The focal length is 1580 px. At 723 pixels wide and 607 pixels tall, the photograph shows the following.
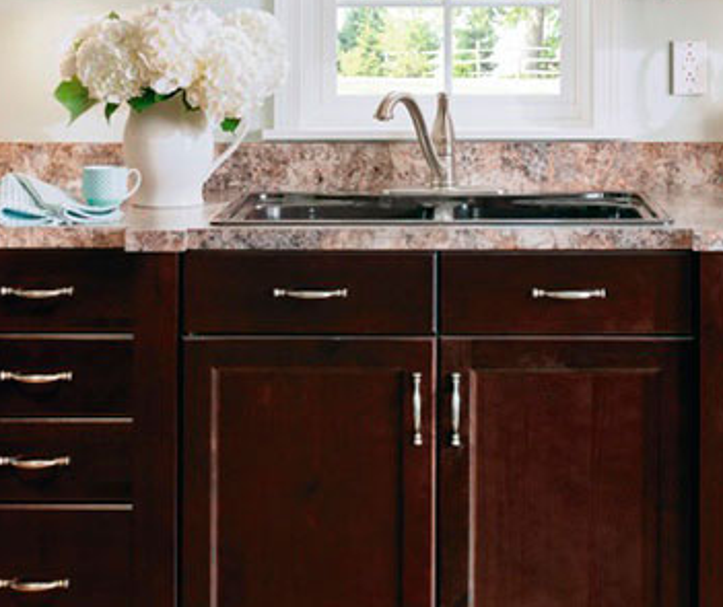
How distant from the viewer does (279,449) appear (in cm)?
283

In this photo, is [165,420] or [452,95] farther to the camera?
[452,95]

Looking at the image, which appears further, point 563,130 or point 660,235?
point 563,130

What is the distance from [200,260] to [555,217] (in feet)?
2.74

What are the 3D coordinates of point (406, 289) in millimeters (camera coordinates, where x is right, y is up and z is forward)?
(80, 26, 2775)

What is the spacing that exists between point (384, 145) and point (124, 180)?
0.72 m

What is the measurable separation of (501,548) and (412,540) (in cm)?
16

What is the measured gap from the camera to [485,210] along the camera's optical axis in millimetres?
3250

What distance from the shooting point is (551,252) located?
276 cm

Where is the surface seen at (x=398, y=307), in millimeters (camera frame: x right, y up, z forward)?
(65, -7, 2782)

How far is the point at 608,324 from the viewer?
9.09 feet

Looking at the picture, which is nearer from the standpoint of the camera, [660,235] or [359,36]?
[660,235]

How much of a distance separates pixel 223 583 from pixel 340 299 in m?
0.55

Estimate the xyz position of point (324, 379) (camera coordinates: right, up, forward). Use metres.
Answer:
(-0.06, -0.13, 2.81)

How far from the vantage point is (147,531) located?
286cm

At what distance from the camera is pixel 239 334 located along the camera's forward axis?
281 cm

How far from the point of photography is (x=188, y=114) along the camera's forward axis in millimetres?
2987

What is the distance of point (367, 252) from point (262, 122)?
0.82m

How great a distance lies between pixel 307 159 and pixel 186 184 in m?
0.50

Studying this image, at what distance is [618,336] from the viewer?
2.77 m

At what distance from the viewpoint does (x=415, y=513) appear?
2.83 m
